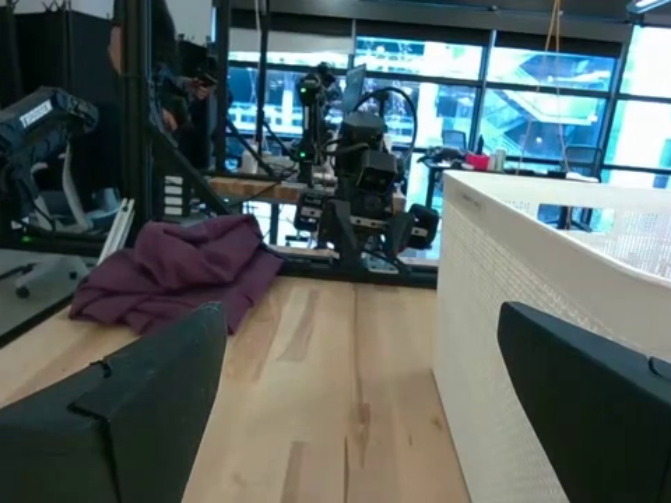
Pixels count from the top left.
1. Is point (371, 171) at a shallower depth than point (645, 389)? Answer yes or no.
No.
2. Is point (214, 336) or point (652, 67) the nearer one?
Point (214, 336).
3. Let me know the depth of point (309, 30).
439.9 centimeters.
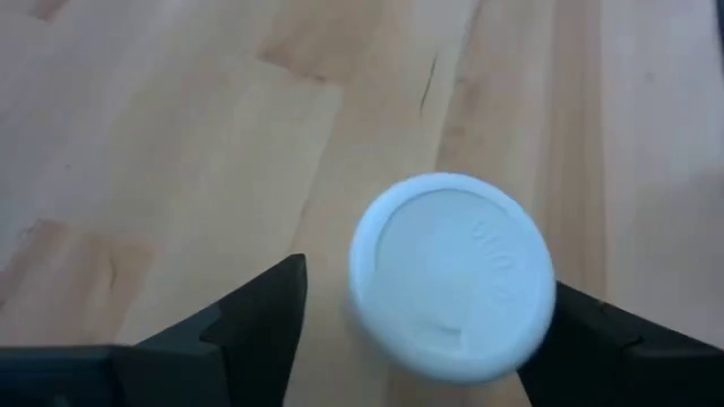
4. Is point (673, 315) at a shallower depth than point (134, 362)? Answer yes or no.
No.
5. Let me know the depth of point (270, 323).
7.5 centimeters.
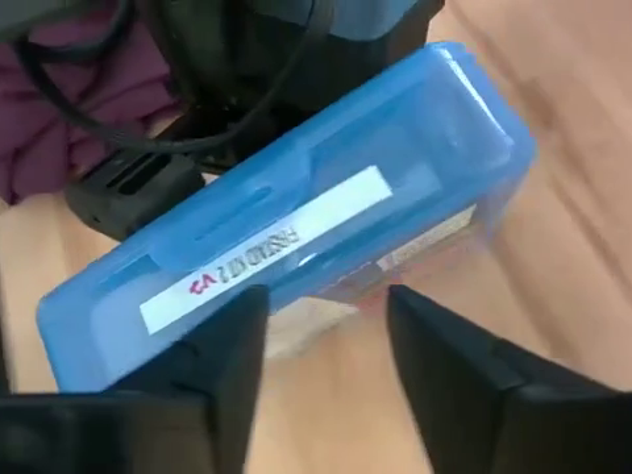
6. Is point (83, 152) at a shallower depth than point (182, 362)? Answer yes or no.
No.
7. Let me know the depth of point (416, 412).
9.0 centimeters.
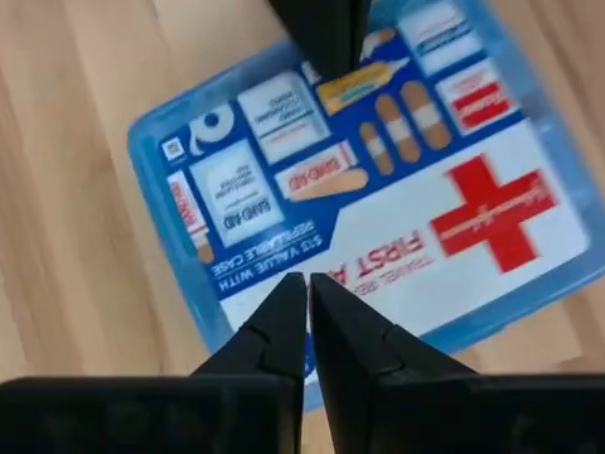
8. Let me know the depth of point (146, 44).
20.8 centimeters.
